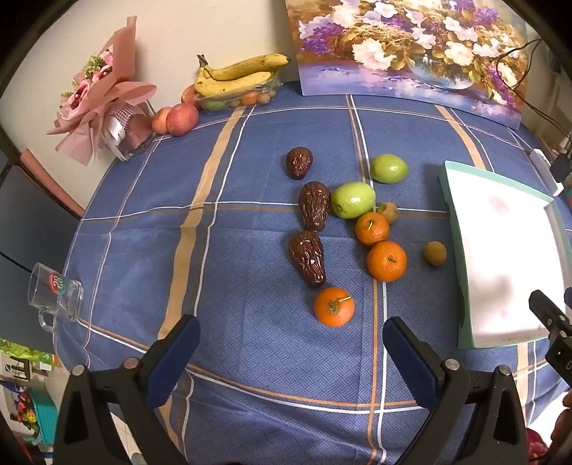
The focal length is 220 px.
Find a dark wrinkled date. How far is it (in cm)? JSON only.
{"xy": [299, 158], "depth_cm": 25.9}
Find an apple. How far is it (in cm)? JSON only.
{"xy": [352, 199], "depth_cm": 21.4}
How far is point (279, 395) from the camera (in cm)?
17.4
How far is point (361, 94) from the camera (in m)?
0.349
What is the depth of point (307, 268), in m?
0.206
